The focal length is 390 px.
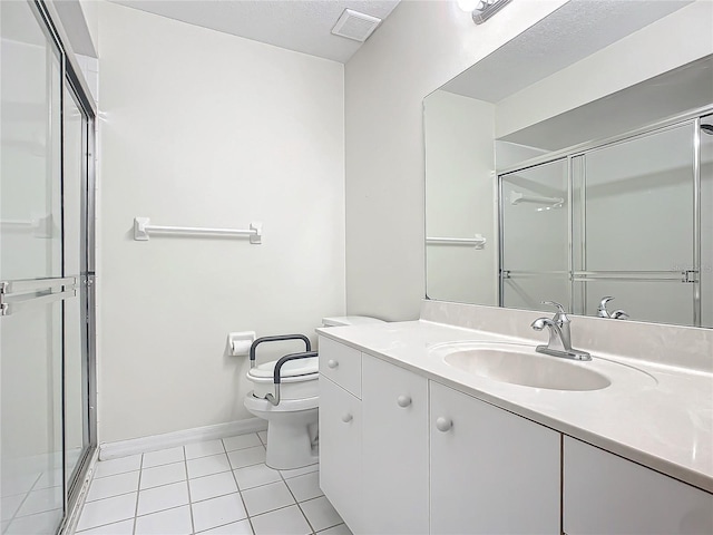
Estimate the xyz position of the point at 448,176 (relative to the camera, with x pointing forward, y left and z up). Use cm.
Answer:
(170, -40, 39)

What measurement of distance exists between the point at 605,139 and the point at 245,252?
181 centimetres

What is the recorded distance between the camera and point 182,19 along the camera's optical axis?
213cm

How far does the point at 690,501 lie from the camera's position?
1.55 ft

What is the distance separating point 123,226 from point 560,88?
203cm

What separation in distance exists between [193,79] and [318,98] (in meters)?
0.74

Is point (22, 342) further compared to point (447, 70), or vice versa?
point (447, 70)

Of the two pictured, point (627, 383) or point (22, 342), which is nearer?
point (627, 383)

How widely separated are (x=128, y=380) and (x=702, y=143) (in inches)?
96.1

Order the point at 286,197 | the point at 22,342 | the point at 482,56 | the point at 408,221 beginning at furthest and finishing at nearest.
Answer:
the point at 286,197 → the point at 408,221 → the point at 482,56 → the point at 22,342

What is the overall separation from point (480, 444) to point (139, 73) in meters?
2.33

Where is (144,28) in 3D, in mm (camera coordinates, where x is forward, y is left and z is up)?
(2068, 1117, 1258)

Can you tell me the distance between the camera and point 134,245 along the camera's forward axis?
204 centimetres

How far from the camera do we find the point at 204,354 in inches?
86.6

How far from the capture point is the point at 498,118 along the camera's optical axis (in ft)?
4.80

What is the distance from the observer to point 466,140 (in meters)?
1.62

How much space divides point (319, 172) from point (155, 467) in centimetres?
185

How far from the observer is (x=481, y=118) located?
1.53 meters

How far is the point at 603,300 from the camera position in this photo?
111 centimetres

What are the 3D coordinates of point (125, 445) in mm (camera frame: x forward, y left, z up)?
(2023, 1190, -915)

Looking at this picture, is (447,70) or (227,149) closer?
(447,70)

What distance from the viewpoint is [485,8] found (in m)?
1.46

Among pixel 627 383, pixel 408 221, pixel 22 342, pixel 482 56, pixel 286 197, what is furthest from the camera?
pixel 286 197
